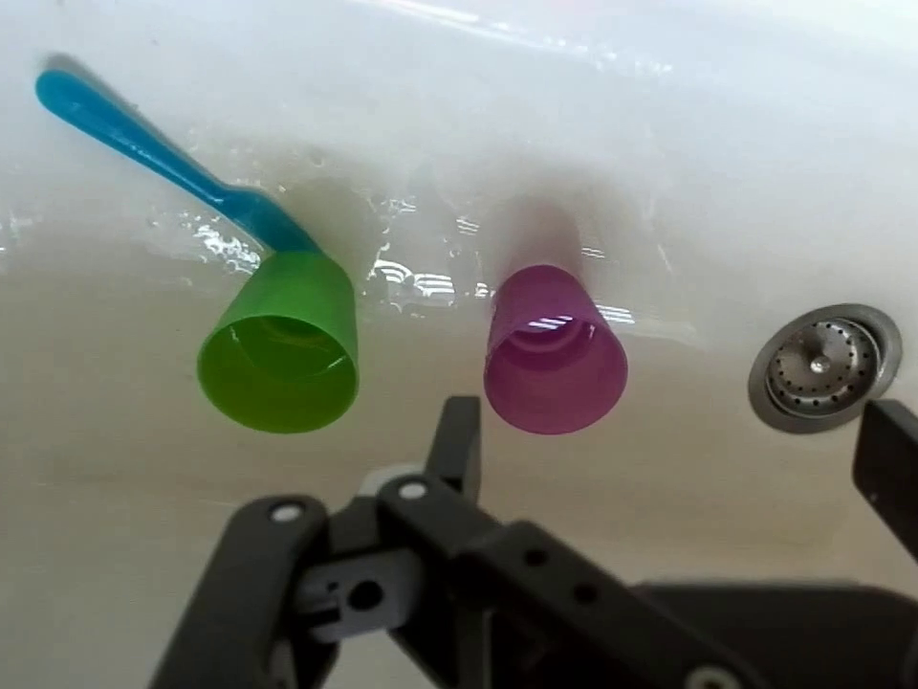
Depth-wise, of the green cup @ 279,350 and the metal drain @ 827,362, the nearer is the green cup.
